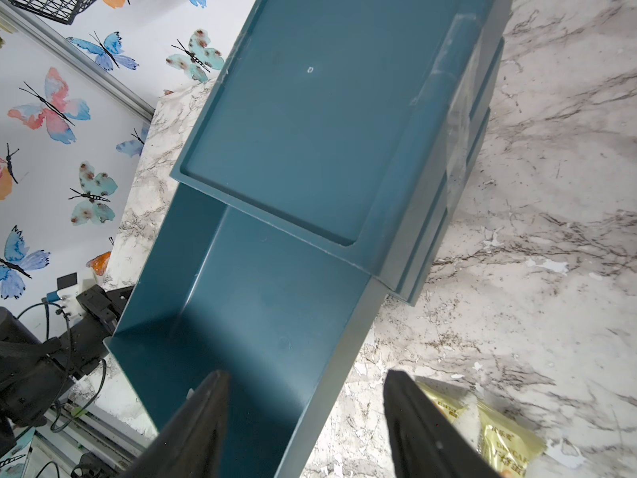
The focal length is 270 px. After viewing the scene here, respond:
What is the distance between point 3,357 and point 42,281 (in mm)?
443

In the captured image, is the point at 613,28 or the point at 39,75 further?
the point at 39,75

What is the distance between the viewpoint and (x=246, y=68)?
0.691 feet

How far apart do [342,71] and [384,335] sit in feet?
0.880

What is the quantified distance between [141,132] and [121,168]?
121 mm

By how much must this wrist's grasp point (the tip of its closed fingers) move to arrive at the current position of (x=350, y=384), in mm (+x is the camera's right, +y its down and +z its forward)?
(44, 115, 233)

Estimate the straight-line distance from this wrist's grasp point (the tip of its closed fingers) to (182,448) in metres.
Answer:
0.041

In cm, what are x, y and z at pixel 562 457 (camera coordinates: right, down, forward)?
(21.0, 17.7, 24.8)

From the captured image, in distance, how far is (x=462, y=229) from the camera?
0.326 m

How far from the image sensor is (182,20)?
1.675 ft

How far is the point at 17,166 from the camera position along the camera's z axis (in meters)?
0.514

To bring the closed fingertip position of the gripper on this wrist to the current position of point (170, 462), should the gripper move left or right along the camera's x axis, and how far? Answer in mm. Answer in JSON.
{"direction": "left", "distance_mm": 29}

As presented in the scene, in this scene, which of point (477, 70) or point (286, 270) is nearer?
point (477, 70)

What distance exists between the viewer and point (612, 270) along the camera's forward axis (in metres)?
0.268

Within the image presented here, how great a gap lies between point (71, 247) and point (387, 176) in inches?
30.91

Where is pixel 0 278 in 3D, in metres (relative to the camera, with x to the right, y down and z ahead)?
(-0.646, 0.074, 0.495)

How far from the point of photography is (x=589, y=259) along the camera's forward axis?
0.908ft

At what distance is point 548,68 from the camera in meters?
0.337

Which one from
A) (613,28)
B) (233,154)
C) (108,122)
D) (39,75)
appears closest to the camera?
(233,154)

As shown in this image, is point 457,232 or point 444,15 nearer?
point 444,15

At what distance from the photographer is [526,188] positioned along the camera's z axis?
31.3 cm

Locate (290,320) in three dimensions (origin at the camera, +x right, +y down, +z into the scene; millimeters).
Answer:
(-24, 62, 215)

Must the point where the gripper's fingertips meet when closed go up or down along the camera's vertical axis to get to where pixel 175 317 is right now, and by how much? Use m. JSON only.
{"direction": "down", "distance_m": 0.024}

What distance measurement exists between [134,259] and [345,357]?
588 millimetres

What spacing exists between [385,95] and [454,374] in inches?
10.68

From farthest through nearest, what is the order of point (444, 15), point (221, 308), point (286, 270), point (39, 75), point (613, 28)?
1. point (39, 75)
2. point (613, 28)
3. point (221, 308)
4. point (286, 270)
5. point (444, 15)

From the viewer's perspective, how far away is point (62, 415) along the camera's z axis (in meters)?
0.527
